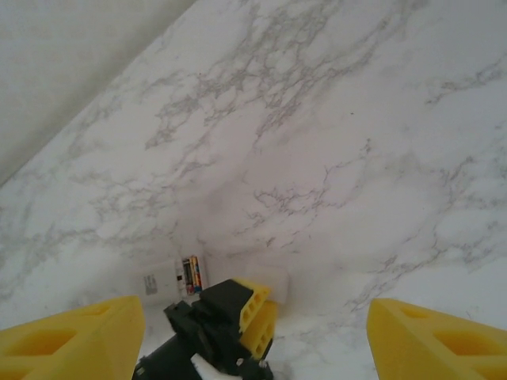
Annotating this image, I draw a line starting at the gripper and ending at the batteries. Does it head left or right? Left
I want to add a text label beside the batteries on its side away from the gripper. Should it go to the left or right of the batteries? Left
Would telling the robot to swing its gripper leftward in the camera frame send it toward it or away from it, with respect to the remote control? Toward it
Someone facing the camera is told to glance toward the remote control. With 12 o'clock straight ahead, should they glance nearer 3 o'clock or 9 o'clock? 3 o'clock
